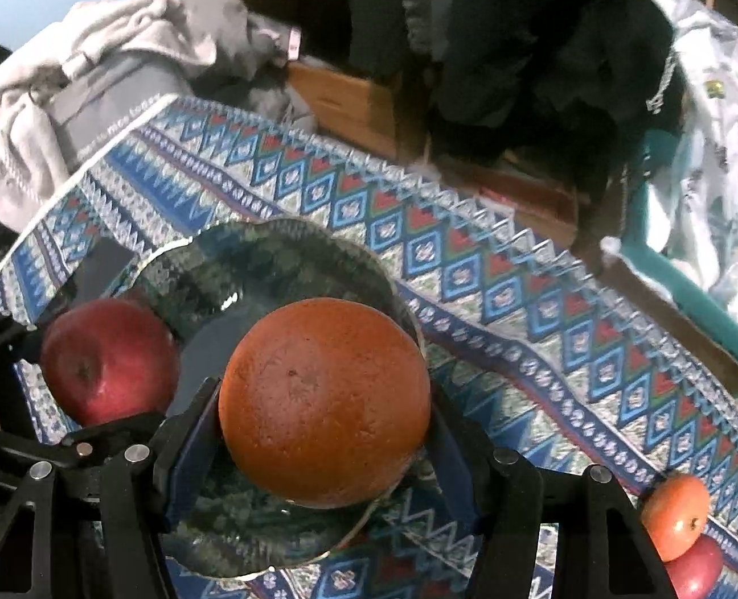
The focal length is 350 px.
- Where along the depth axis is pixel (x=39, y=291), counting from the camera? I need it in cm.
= 27.9
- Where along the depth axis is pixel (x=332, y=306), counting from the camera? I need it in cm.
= 10.3
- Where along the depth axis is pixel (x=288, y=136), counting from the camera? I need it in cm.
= 32.8
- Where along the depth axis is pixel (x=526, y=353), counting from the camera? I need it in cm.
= 20.4
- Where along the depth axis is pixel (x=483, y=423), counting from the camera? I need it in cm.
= 19.0
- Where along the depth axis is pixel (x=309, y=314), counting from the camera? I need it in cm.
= 9.9
